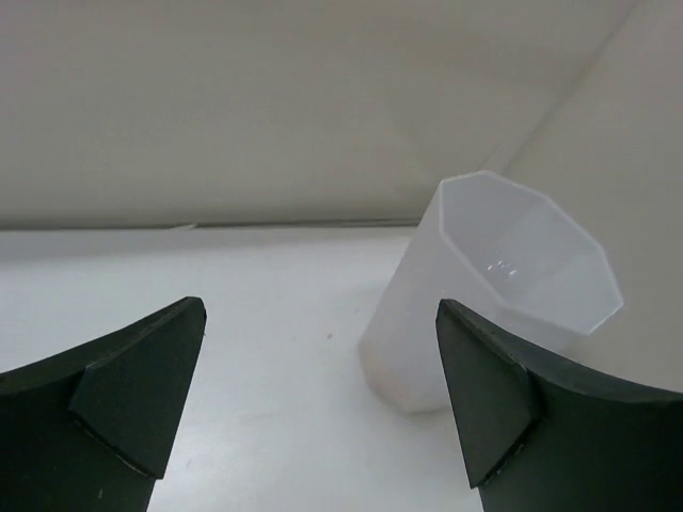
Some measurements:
### Camera-to-surface at column 576, row 484 range?
1) 17 mm
2) 33 mm
3) 66 mm
3

### Between the surface at column 266, row 213 and the surface at column 467, row 89, how far is it?
1) 688 mm
2) 198 mm
3) 369 mm
3

### I'm trying to tell which is farther from the camera, the surface at column 531, row 80 or the surface at column 491, row 266.
1) the surface at column 531, row 80
2) the surface at column 491, row 266
1

### How far from the camera would you say the surface at column 467, row 89 is?
1) 627 mm
2) 1881 mm
3) 1086 mm
1

### What is the distance between the camera and the surface at column 266, row 213?
1) 441 mm
2) 697 mm
2

### How far does the camera sit from the surface at column 633, row 20?
1) 411 mm
2) 184 mm
3) 615 mm
4) 275 mm
3

### Say the depth of the surface at column 221, row 187.
1) 326 mm
2) 615 mm
2

